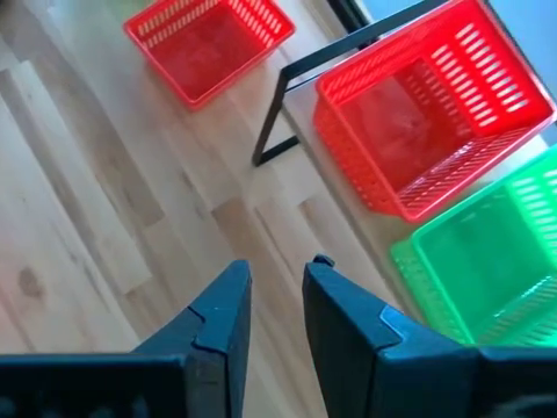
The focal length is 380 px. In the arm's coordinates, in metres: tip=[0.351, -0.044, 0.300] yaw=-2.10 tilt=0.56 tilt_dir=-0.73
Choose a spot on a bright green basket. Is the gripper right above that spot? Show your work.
Bright green basket: pixel (504, 261)
Going straight down, the gripper lands at: (217, 281)
Error right in the image ≈ 0.228 m
Error up in the image ≈ 0.014 m
Image right, in the arm's axes = (cos(yaw), sin(yaw)) = (cos(-2.10), sin(-2.10)) = (-0.505, -0.863)
Image up, in the arm's axes = (-sin(yaw), cos(yaw)) = (0.863, -0.505)
Move = error right * image right + error up * image up = 0.228 * (-0.505, -0.863) + 0.014 * (0.863, -0.505) = (-0.103, -0.204) m
Goal = tip + move = (0.351, -0.044) + (-0.103, -0.204) = (0.248, -0.248) m
Length of the move = sqrt((-0.103)^2 + (-0.204)^2) = 0.229 m
Lined up (within 0.02 m)? 0.229 >= 0.02, so no
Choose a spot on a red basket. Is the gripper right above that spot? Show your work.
Red basket: pixel (434, 103)
Going straight down, the gripper lands at: (217, 281)
Error right in the image ≈ 0.176 m
Error up in the image ≈ 0.148 m
Image right, in the arm's axes = (cos(yaw), sin(yaw)) = (cos(-2.10), sin(-2.10)) = (-0.505, -0.863)
Image up, in the arm's axes = (-sin(yaw), cos(yaw)) = (0.863, -0.505)
Move = error right * image right + error up * image up = 0.176 * (-0.505, -0.863) + 0.148 * (0.863, -0.505) = (0.039, -0.227) m
Goal = tip + move = (0.351, -0.044) + (0.039, -0.227) = (0.390, -0.271) m
Length of the move = sqrt(0.039^2 + (-0.227)^2) = 0.230 m
Lined up (within 0.02 m)? 0.230 >= 0.02, so no
